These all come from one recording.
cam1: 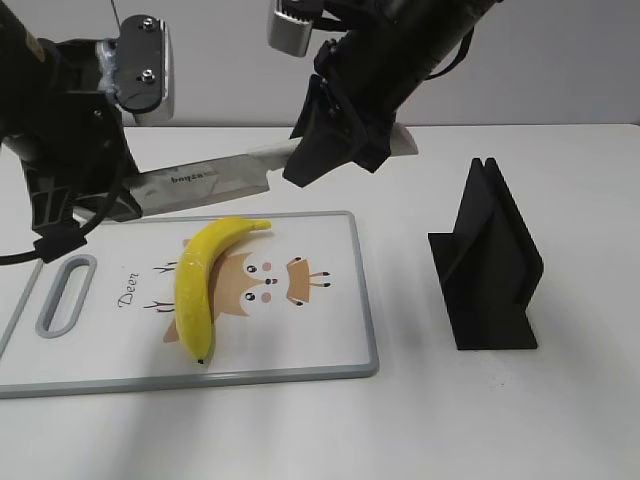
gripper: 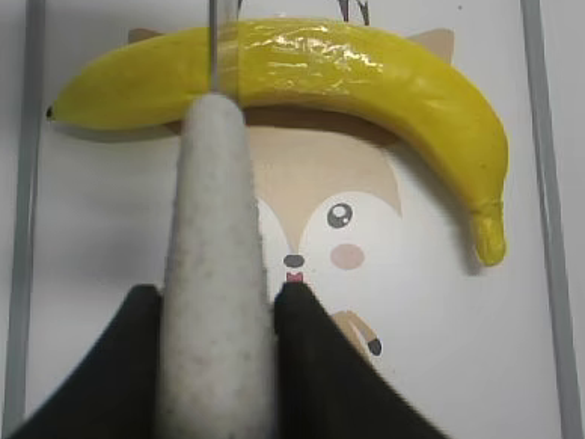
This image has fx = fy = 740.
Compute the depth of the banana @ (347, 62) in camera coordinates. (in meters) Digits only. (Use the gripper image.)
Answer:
0.278
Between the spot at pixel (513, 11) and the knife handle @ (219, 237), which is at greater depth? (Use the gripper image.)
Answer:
spot at pixel (513, 11)
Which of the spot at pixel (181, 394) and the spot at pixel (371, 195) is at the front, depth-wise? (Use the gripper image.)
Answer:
spot at pixel (181, 394)
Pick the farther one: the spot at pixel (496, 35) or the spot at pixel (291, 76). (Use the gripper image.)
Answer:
spot at pixel (496, 35)
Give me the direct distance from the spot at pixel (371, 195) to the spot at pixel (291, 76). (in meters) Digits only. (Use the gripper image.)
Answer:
0.061
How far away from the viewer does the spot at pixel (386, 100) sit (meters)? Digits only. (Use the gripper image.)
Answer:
0.281
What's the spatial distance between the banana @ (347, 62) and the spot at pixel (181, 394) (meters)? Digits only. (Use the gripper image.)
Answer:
0.204
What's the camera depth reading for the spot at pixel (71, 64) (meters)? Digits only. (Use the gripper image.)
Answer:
0.306
